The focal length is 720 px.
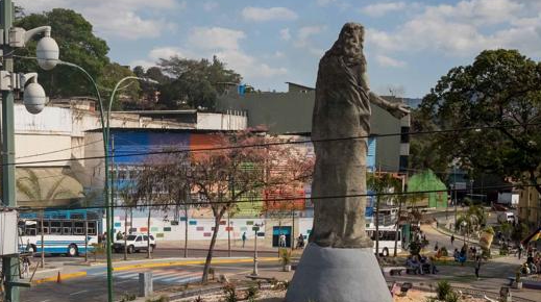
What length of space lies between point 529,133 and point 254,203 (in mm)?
22534

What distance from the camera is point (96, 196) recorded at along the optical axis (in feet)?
211

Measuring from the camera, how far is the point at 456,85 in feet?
178

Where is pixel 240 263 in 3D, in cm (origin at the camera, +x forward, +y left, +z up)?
(4921, 213, -788)

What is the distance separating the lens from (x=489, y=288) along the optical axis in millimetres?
39998

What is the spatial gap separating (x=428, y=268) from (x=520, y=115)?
13662 millimetres

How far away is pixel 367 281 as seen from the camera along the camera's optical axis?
84.8 feet

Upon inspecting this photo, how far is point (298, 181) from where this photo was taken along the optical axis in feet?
187

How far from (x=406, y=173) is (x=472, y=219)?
1553 cm

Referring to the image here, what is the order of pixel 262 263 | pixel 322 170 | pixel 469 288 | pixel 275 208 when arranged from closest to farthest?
pixel 322 170
pixel 469 288
pixel 262 263
pixel 275 208

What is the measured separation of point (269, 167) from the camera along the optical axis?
52587 mm

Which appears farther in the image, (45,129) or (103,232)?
(45,129)

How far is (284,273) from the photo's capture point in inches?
1670

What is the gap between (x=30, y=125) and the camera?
66.6 meters

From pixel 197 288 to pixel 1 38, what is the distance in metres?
27.8

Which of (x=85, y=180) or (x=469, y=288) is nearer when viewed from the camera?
(x=469, y=288)

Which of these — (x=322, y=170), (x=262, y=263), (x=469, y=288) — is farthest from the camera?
(x=262, y=263)

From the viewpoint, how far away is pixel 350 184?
2658cm

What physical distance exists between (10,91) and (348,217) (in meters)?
17.9

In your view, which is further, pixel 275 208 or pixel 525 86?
pixel 275 208

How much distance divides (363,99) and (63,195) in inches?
1801

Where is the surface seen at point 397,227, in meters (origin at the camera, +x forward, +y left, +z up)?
(55.99, -9.78, -6.00)

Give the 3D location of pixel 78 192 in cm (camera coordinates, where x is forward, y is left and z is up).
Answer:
(6805, 1860, -400)
